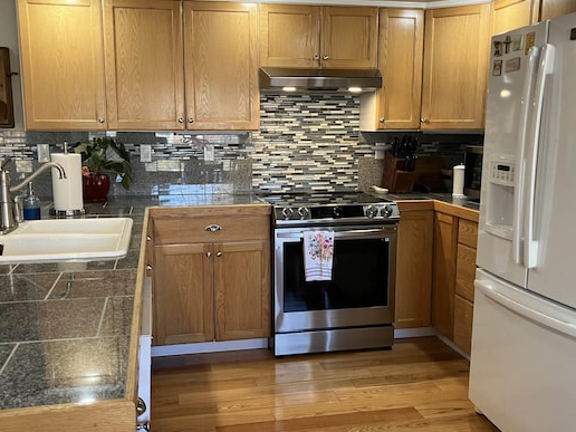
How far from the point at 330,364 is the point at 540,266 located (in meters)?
1.52

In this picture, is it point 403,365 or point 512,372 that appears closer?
point 512,372

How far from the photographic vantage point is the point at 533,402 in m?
2.17

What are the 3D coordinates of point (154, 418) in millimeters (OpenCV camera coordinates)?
(-637, 965, 2580)

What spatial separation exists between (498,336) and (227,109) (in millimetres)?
2028

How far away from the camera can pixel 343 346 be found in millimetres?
3359

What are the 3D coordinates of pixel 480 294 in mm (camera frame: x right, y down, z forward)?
(889, 361, 2522)

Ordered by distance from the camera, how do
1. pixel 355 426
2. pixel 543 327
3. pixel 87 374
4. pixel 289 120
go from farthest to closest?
pixel 289 120, pixel 355 426, pixel 543 327, pixel 87 374

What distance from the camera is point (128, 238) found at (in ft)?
6.86

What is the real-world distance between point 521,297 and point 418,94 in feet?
5.94

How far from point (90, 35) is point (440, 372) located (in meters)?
2.82

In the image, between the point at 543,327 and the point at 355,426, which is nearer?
the point at 543,327

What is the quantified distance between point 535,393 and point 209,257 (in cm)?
184

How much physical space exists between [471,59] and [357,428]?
232 centimetres

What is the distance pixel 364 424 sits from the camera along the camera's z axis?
8.34ft

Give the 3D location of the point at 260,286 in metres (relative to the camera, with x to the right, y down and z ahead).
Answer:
(-0.17, 0.43, 3.30)

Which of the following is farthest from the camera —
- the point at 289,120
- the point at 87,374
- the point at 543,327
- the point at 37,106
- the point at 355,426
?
the point at 289,120

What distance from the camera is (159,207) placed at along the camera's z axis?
310cm

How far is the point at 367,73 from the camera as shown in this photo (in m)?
3.47

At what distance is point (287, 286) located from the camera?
3.24 m

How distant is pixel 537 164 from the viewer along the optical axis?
6.62ft

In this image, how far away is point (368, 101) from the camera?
3.71m

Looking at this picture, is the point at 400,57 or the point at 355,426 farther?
the point at 400,57
